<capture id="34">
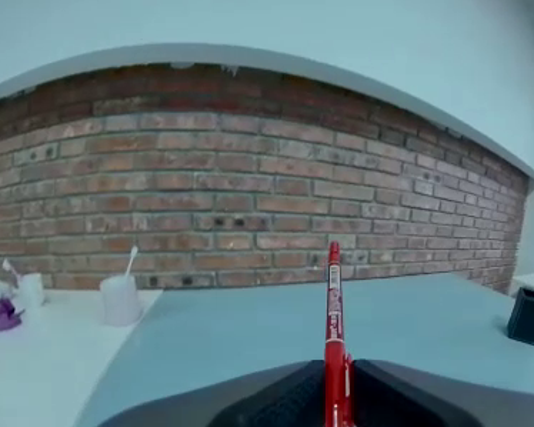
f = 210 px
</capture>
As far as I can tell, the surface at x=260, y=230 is 680 mm from the camera.
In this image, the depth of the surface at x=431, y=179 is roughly 731 mm.
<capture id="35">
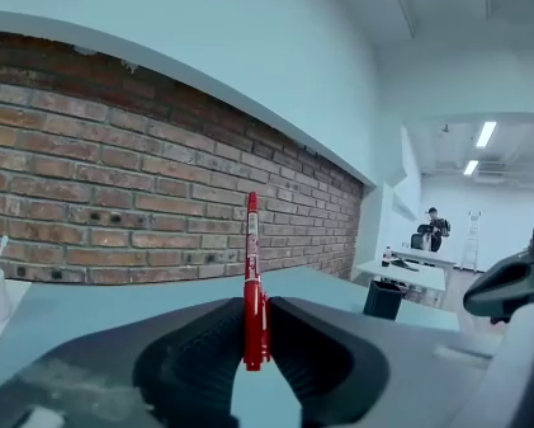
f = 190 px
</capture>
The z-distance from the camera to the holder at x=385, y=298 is 510 mm.
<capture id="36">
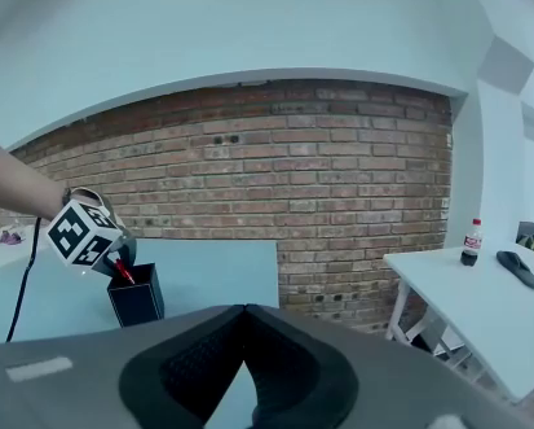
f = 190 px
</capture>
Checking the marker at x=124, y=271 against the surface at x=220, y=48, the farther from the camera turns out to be the surface at x=220, y=48.
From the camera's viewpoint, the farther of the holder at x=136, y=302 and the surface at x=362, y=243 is the surface at x=362, y=243.
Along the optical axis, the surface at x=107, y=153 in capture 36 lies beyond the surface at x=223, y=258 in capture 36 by 110 mm.
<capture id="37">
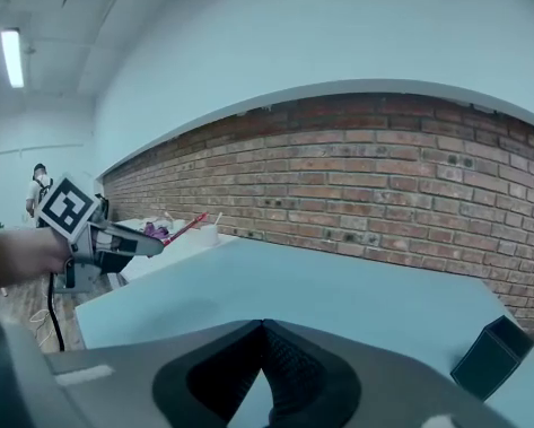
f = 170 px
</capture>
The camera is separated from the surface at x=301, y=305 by 374 mm.
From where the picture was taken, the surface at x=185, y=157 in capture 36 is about 774 mm away.
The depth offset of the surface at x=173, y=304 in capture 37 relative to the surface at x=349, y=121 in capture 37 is -257 mm.
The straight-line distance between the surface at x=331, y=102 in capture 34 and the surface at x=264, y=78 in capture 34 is 224 mm.
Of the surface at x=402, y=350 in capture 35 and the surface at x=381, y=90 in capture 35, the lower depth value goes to the surface at x=402, y=350 in capture 35.
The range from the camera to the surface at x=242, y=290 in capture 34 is 657 mm.
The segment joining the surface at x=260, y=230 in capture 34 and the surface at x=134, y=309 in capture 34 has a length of 398 mm.
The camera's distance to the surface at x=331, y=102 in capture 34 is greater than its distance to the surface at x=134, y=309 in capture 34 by 211 mm.
